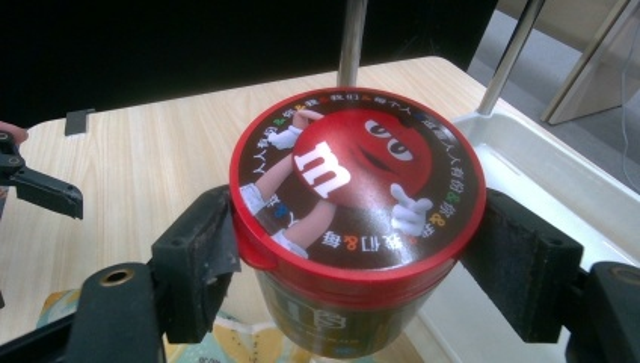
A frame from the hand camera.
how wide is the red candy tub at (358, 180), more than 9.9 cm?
no
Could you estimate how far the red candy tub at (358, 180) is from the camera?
0.083 m
